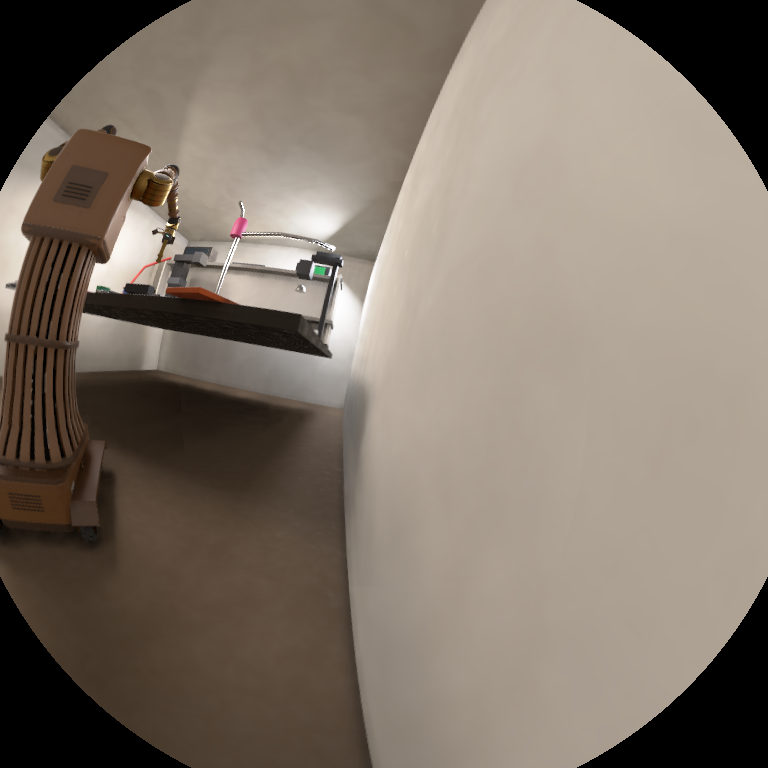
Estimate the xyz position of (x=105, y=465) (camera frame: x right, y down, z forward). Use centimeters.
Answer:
(-115.9, 33.9, 58.4)

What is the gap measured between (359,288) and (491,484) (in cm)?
373.0

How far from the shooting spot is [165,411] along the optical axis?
1483 millimetres

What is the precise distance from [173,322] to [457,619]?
181.1 centimetres

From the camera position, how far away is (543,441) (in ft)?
0.350

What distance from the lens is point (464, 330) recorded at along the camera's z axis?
221 millimetres

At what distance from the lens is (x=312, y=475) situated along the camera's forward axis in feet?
4.083

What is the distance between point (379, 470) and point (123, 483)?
1000 millimetres

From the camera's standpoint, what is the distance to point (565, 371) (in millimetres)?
100

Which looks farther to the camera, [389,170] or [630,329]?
[389,170]

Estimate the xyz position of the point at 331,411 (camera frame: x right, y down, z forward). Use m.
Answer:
(-0.671, 0.351, 3.250)

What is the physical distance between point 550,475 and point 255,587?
0.703 metres

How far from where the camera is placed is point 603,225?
0.239 feet

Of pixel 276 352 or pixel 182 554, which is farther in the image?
pixel 276 352

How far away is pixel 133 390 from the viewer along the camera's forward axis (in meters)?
1.663

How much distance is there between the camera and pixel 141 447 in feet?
2.843

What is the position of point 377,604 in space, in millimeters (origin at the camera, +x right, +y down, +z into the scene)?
(-10, 327, 286)

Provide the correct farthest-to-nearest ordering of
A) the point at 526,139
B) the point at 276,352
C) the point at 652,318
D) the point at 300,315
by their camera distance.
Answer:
the point at 276,352
the point at 300,315
the point at 526,139
the point at 652,318

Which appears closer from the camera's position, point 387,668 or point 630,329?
point 630,329

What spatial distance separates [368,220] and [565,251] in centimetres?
291.7

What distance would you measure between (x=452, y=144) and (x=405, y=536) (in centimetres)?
64.2

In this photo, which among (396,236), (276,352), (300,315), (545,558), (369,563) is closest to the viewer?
(545,558)

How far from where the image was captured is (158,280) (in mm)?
2540
